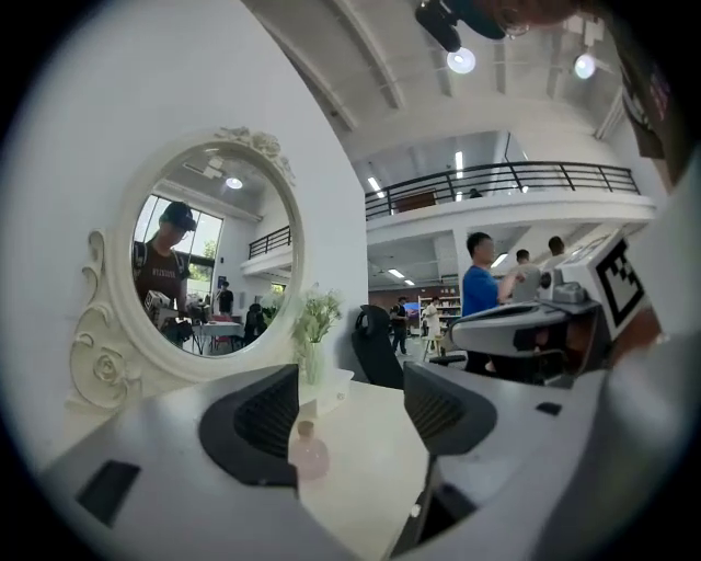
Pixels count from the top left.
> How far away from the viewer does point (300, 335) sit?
0.465 m.
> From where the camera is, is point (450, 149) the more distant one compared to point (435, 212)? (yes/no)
Yes.
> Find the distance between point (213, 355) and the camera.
0.299 m.
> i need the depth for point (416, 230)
2.600 m.
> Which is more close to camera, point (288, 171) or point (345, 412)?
Point (345, 412).
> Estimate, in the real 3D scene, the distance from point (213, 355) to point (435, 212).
3.028 m.
